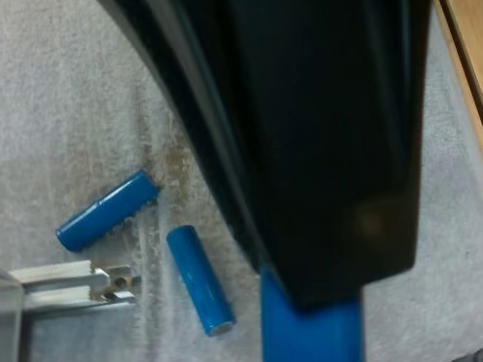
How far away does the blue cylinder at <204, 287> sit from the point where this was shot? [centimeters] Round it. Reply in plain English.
I'd say 33 centimeters.

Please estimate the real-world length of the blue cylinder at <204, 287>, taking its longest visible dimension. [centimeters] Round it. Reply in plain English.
Roughly 7 centimeters.

